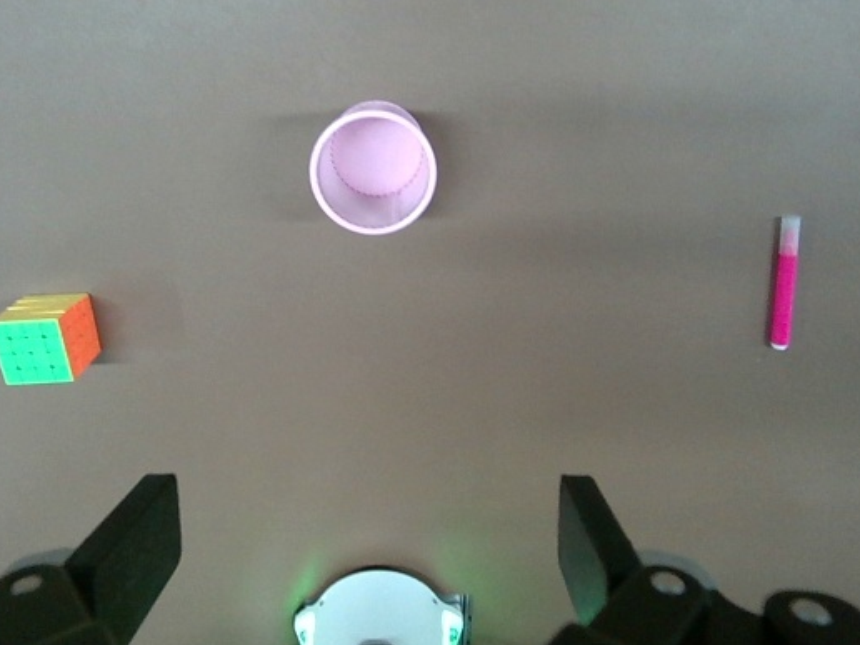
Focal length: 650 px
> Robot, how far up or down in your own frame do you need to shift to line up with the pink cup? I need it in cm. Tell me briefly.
Approximately 11.7 centimetres up.
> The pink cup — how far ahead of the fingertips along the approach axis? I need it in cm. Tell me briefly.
39.9 centimetres.
